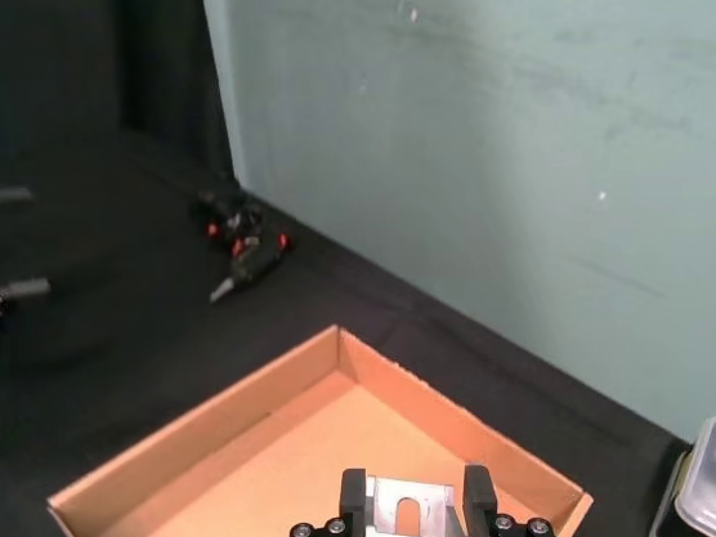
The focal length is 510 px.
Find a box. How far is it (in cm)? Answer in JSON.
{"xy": [179, 524], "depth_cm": 28.2}
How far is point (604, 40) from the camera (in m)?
0.524
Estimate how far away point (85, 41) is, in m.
0.752
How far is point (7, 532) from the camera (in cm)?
27.1
